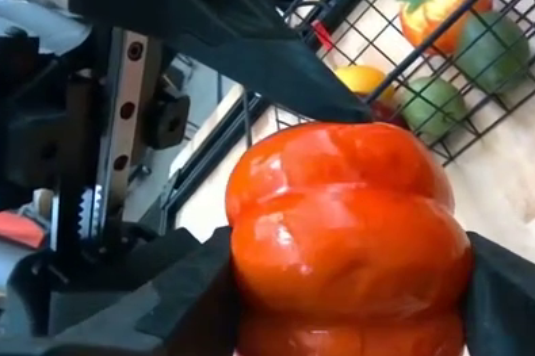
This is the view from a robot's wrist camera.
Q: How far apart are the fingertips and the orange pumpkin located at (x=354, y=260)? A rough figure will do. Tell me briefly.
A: 3 cm away.
